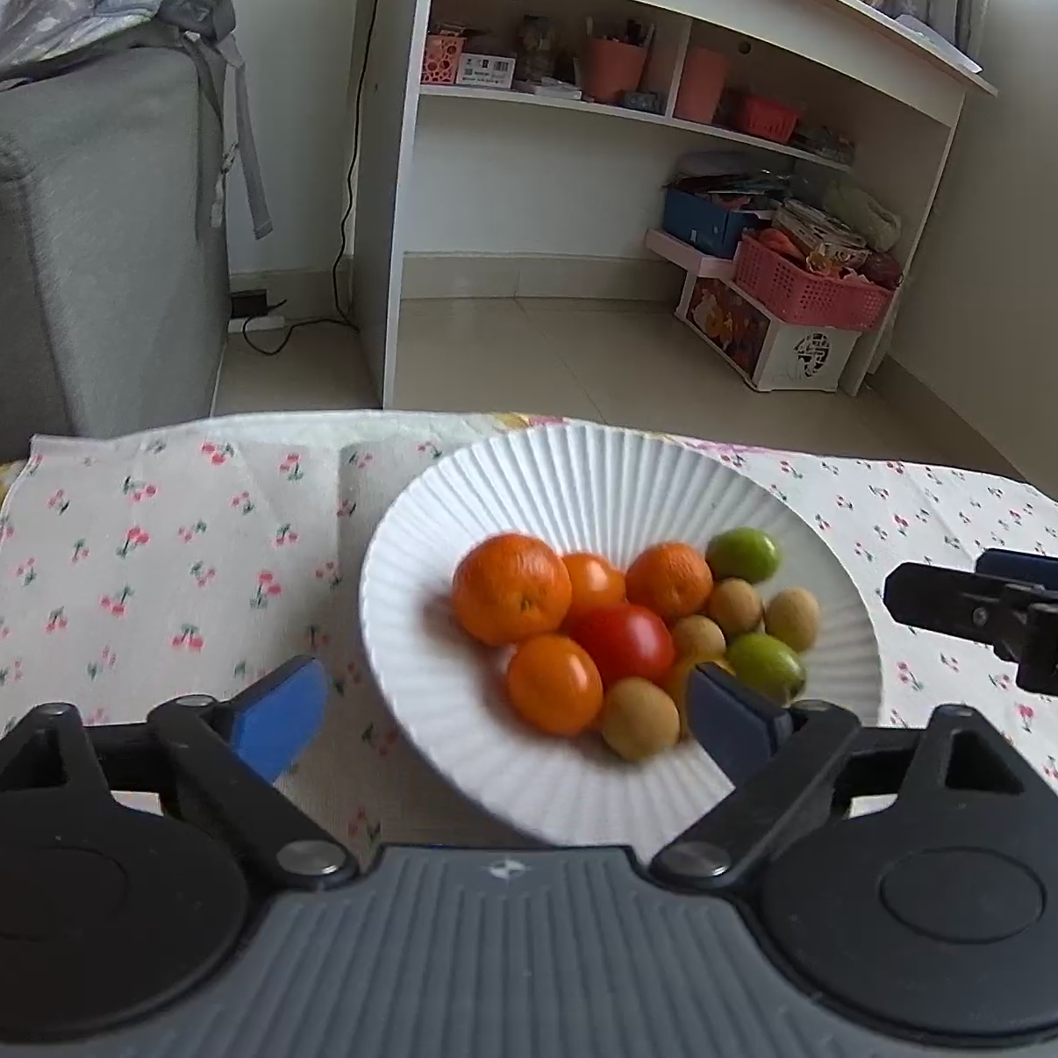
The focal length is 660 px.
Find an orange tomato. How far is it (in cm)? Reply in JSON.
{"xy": [552, 679], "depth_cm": 20.9}
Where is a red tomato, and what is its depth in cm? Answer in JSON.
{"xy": [625, 639], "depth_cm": 23.0}
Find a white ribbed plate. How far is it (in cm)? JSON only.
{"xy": [615, 493], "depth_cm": 30.5}
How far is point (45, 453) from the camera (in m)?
0.29
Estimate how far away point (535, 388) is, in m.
1.06
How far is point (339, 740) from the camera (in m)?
0.22
